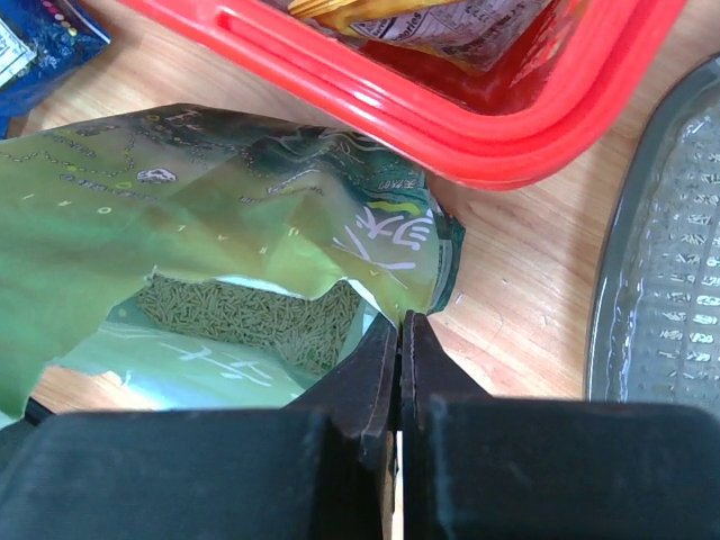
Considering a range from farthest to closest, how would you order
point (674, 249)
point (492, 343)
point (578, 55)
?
point (492, 343)
point (674, 249)
point (578, 55)

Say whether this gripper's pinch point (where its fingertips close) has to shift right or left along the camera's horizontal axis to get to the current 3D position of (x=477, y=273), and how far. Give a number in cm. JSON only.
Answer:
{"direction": "right", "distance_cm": 7.6}

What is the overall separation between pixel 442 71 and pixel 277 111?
12.7 cm

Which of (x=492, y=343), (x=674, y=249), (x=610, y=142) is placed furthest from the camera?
(x=492, y=343)

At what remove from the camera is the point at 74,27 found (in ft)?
1.144

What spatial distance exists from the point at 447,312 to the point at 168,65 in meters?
0.275

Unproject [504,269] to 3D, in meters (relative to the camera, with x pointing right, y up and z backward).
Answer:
(0.100, 0.000, -0.326)

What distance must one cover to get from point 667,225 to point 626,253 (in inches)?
0.93

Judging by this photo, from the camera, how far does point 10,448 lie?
1.587 ft

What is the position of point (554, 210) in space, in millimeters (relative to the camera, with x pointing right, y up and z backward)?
(129, 39, -309)

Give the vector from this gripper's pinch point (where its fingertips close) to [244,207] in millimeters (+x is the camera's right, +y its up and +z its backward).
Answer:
(-47, 39, -26)

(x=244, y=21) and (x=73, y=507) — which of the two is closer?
(x=73, y=507)

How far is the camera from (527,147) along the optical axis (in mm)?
85

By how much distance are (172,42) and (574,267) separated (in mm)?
329

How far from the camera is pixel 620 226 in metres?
0.241

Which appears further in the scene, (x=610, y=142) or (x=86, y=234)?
(x=610, y=142)

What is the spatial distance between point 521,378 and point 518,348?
2.3 cm

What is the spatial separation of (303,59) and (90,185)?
115 mm

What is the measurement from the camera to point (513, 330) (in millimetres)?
332

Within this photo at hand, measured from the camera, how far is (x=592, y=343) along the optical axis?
10.14 inches

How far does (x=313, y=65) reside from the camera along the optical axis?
9.3 cm

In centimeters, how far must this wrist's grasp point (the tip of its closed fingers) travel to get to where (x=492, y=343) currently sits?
21.1

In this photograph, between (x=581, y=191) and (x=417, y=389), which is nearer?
(x=417, y=389)

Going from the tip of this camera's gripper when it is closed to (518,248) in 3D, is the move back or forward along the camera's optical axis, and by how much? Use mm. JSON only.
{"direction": "forward", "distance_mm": 171}

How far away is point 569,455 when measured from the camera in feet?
0.102

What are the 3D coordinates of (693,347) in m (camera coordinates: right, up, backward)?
(0.172, -0.040, -0.235)

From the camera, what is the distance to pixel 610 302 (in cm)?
24.6
